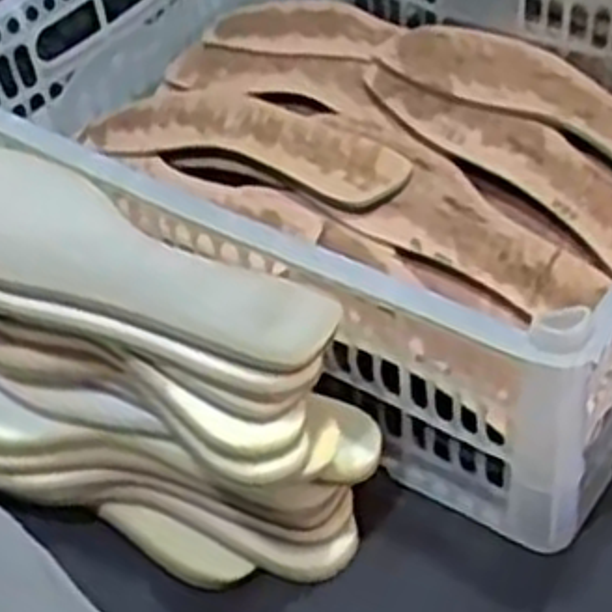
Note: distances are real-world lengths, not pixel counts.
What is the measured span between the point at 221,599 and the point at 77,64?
1.297 ft

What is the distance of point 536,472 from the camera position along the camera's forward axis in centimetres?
55.5

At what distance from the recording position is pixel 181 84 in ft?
2.735

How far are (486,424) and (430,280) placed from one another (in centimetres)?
9.7

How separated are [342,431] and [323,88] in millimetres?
280

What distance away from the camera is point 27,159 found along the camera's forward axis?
0.624 meters

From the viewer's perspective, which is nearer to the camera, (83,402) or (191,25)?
(83,402)

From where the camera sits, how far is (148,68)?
0.863 m

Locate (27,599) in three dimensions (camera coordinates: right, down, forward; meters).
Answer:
(-0.135, 0.142, 0.574)

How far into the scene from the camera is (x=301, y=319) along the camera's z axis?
536mm

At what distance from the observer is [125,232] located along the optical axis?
58.3 centimetres

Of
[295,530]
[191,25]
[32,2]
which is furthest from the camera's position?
[191,25]

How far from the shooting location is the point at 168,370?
1.775 ft

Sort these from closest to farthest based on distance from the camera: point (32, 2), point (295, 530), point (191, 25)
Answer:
point (295, 530) < point (32, 2) < point (191, 25)

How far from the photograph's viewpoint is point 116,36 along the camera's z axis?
84.0 centimetres

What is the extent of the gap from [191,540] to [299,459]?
0.099m

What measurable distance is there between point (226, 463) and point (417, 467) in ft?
0.441

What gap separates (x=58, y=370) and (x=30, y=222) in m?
0.073

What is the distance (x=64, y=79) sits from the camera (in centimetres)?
80.4

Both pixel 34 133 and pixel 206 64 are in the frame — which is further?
pixel 206 64

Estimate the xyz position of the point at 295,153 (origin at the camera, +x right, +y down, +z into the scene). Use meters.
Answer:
(-0.006, -0.089, 0.702)

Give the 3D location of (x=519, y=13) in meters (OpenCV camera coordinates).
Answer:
(0.142, -0.193, 0.792)
